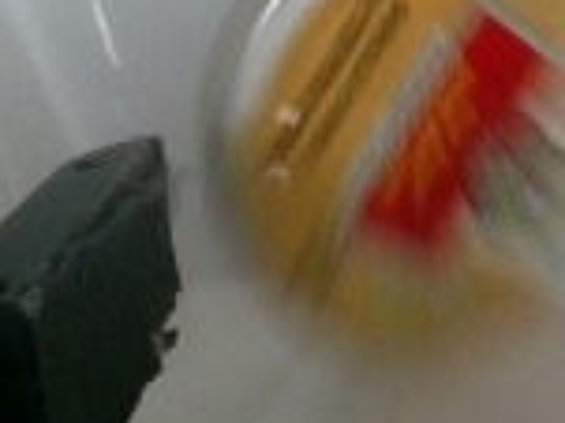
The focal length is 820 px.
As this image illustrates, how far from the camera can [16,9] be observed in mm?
156

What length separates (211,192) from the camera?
168mm

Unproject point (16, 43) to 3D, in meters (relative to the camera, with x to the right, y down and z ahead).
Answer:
(-0.049, -0.032, 0.158)

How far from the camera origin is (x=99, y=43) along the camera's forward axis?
0.519ft

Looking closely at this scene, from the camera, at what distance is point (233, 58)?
0.515 feet

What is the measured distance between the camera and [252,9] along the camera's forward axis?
0.505 feet

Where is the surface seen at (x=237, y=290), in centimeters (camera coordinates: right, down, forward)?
(-0.9, 1.6, 17.6)

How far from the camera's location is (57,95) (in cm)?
16.1

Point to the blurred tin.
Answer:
[443,117]

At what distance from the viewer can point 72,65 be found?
0.523 ft

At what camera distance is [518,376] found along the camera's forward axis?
0.604 feet

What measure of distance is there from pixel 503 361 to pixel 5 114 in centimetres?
11.7
